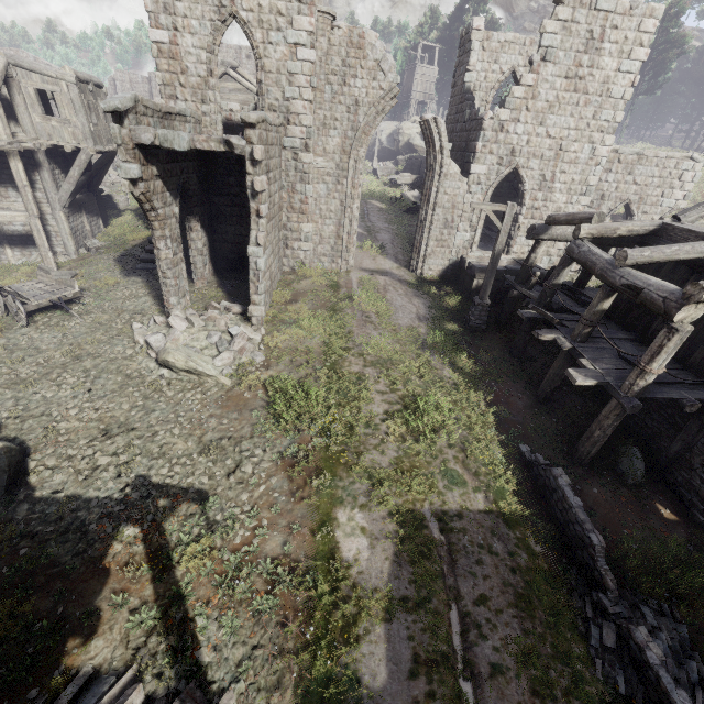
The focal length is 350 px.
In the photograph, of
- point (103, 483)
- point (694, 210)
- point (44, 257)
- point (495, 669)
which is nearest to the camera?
point (495, 669)

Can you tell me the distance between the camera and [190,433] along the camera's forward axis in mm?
8938

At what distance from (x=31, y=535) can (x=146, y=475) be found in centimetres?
205

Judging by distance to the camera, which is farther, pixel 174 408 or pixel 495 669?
pixel 174 408

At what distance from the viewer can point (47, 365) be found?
35.4ft

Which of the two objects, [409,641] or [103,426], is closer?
[409,641]

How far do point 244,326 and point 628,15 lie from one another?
18651 mm

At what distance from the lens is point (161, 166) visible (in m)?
11.1

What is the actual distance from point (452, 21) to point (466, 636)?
2612 inches

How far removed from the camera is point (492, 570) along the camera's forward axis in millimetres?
6793

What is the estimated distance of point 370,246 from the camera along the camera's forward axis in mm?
20016

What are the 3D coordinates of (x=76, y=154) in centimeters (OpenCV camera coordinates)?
(-1568, -1124, 2003)

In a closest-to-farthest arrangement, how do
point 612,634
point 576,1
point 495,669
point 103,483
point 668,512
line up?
point 495,669
point 612,634
point 103,483
point 668,512
point 576,1

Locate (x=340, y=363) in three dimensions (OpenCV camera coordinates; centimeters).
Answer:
(-38, 38, 1171)

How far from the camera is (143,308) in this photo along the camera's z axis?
13.9 meters

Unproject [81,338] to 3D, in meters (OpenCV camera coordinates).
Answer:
(-9.28, -0.47, 12.09)

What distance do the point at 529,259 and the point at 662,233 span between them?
3.85 m

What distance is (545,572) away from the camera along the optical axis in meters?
6.91

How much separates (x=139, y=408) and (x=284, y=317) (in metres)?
5.94

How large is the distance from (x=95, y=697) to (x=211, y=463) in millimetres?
4031

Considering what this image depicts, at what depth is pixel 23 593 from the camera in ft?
19.4

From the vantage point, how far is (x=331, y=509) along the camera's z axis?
7.57m

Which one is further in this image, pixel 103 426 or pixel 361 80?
pixel 361 80
